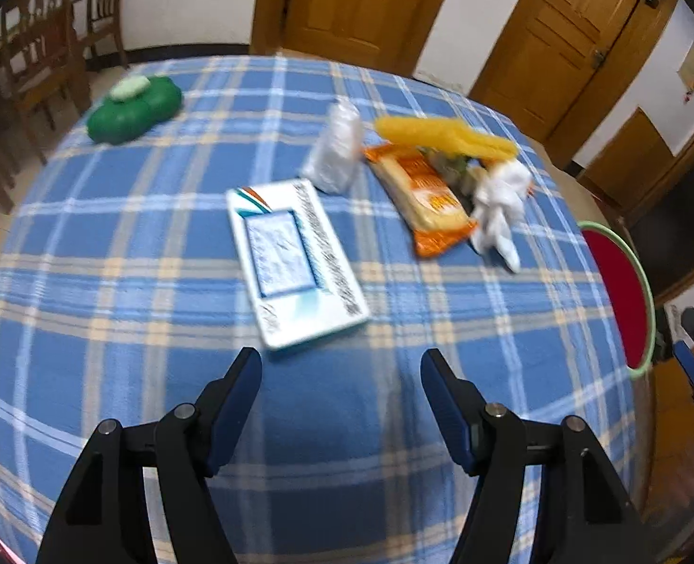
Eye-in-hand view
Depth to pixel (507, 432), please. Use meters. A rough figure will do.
Pixel (507, 432) sits about 0.06 meters away.
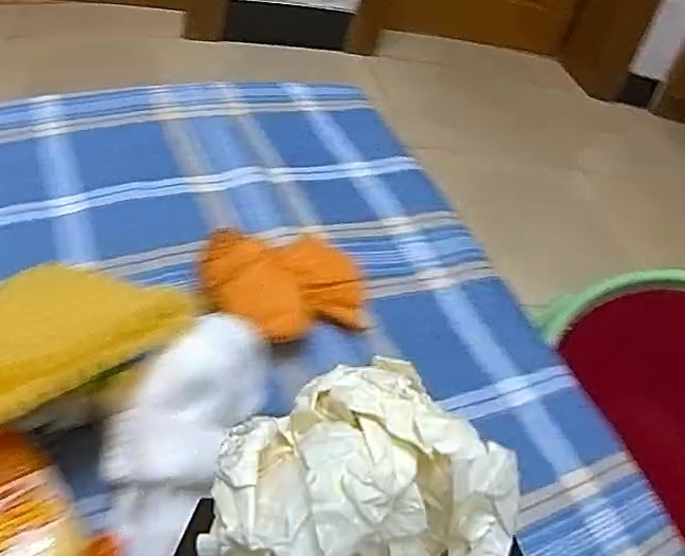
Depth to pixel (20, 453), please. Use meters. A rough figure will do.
Pixel (20, 453) sits about 0.17 meters away.
